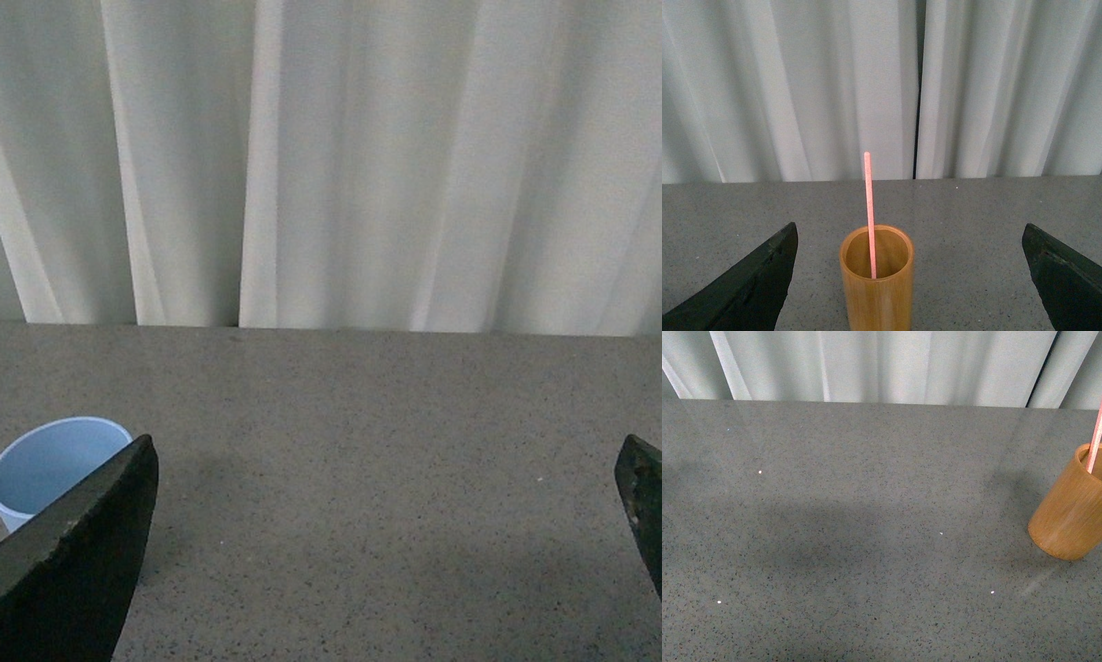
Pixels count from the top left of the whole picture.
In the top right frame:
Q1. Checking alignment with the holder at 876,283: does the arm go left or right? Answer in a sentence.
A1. For alignment with the holder at 876,283, the direction of travel is left.

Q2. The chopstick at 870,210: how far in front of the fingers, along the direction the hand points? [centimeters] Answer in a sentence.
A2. Depth-wise, along the approach, the chopstick at 870,210 lies in front of the fingers by 17.2 cm.

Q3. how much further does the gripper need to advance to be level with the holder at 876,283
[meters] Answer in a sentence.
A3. The forward distance from the fingertips along the gripper's pointing direction to the holder at 876,283 is 0.095 m.

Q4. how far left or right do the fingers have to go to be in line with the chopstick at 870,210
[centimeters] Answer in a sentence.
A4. The horizontal offset in the image from the tool tip to the chopstick at 870,210 is 2.3 cm left.

